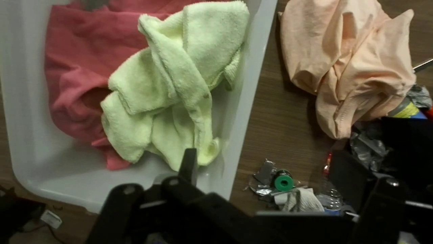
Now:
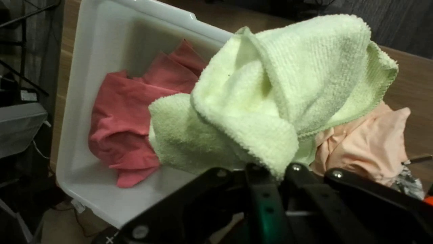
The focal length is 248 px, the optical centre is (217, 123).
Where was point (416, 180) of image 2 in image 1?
[423, 88]
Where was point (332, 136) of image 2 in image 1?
[338, 59]
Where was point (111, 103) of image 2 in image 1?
[71, 52]
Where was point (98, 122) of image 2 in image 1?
[60, 81]
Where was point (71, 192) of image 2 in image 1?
[44, 191]
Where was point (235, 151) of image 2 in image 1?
moved
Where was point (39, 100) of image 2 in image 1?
out of view
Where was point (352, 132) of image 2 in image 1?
[358, 49]
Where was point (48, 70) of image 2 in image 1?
out of view
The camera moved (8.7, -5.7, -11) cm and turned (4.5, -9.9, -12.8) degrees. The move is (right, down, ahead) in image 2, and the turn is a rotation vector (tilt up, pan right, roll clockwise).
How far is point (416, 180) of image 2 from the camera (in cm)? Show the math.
In image 1: (423, 88)
Lens distortion: small
Without the rotation = (423, 88) rotated by (-4.5, 9.9, 12.8) degrees = (509, 163)
Shift in x = 509 - 416 = 93 px
Pixels from centre = 509 - 217 = 292 px
Depth = (focal length * move right - pixels from centre * move ahead) / shift = (248 * 8.7 - 292 * (-11)) / 93 = (2157.6 - (-3212)) / 93 = 5369.6 / 93 = 57.7 cm
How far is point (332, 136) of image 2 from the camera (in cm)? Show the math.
In image 1: (338, 59)
Lens distortion: small
Without the rotation = (338, 59) rotated by (-4.5, 9.9, 12.8) degrees = (405, 109)
Shift in x = 405 - 332 = 73 px
Pixels from centre = 405 - 217 = 188 px
Depth = (focal length * move right - pixels from centre * move ahead) / shift = (248 * 8.7 - 188 * (-11)) / 73 = (2157.6 - (-2068)) / 73 = 4225.6 / 73 = 57.9 cm
